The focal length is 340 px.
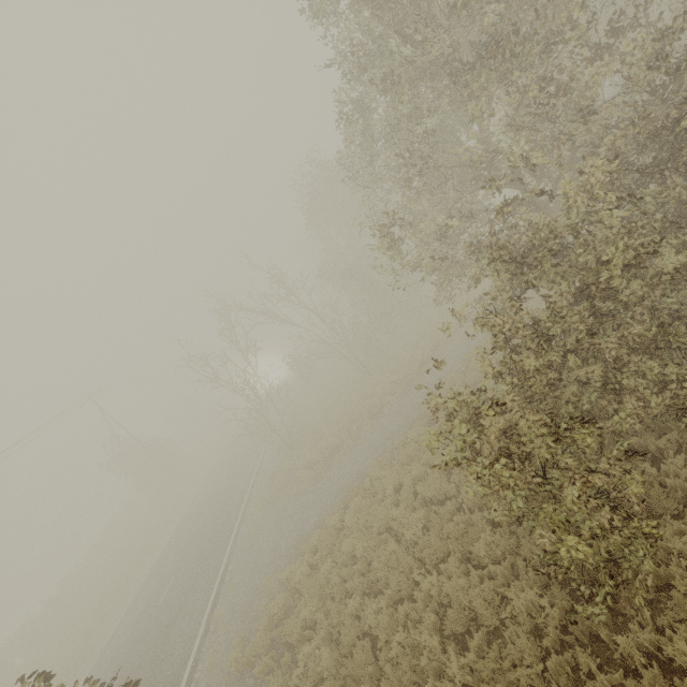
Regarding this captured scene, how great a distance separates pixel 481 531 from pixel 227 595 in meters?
10.3

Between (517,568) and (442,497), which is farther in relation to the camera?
(442,497)

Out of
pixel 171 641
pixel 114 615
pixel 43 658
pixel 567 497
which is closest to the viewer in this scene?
pixel 567 497

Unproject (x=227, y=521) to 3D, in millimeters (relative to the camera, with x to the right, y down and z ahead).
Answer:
(-6087, 9285, 17953)

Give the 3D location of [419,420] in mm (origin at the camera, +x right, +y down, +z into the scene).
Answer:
(2997, 3039, 13602)

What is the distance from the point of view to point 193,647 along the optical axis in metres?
11.1

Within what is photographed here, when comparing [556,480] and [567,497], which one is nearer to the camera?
[567,497]

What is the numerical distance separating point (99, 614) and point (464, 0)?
2882 cm

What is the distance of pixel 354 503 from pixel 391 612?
389 centimetres

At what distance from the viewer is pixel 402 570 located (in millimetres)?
8211

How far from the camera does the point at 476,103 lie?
7277 mm

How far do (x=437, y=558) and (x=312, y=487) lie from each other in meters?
8.28

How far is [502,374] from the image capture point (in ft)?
21.7

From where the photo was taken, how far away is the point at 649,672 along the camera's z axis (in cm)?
446

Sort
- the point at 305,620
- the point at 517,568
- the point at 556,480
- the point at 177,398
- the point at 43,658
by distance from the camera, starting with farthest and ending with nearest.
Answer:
1. the point at 177,398
2. the point at 43,658
3. the point at 305,620
4. the point at 517,568
5. the point at 556,480

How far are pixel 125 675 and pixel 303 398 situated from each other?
18.5 metres

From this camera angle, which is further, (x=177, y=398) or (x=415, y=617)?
(x=177, y=398)

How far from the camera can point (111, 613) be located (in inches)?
709

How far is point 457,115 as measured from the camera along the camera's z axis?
35.2 feet

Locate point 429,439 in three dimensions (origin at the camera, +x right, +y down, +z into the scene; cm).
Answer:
(119, 132, 472)

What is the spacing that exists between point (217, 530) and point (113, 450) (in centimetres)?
2313
